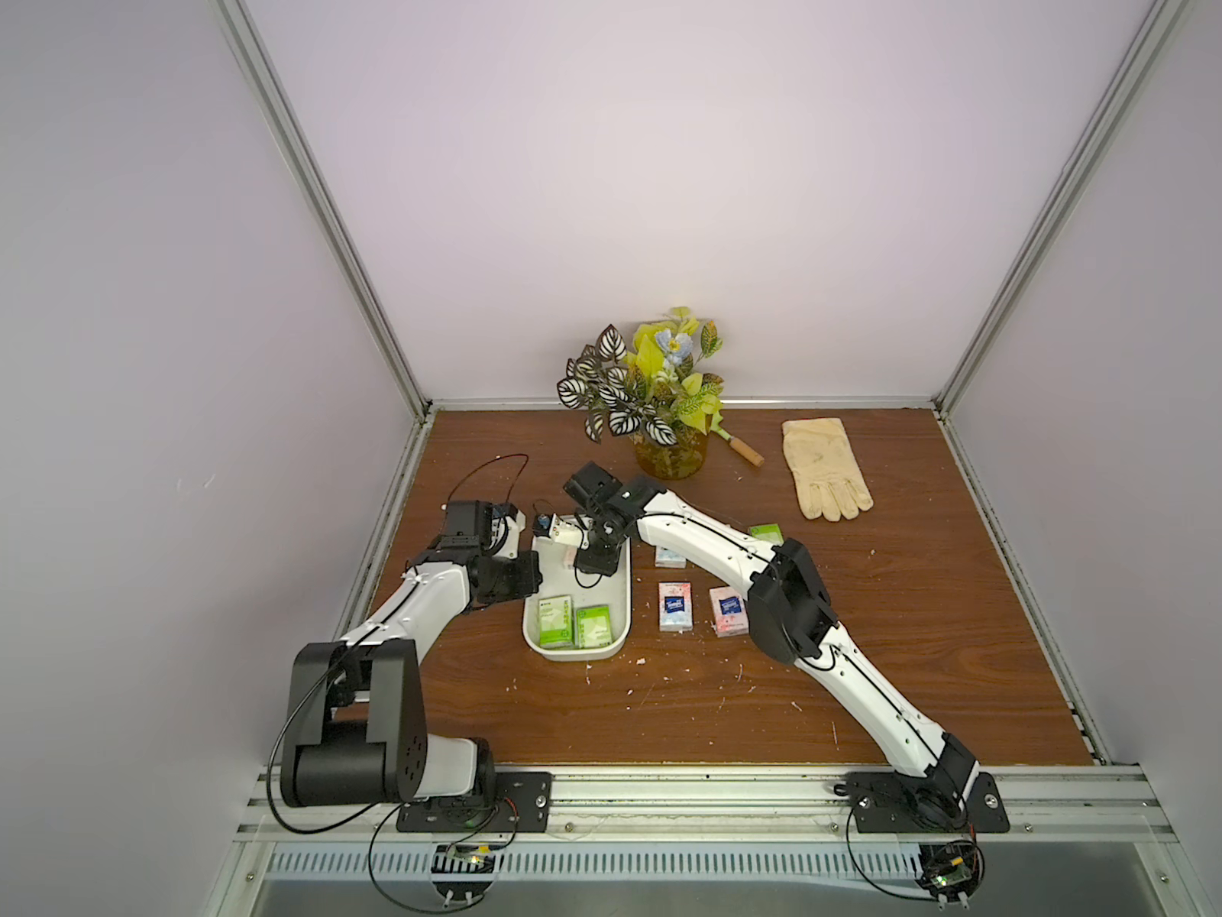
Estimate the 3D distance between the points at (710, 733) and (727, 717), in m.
0.03
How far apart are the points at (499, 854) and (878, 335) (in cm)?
108.6
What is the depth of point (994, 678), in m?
0.86
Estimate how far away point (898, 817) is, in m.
0.73
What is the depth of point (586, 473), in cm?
80.3
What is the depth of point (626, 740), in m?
0.81
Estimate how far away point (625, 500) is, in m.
0.74
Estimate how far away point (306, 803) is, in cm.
43.1
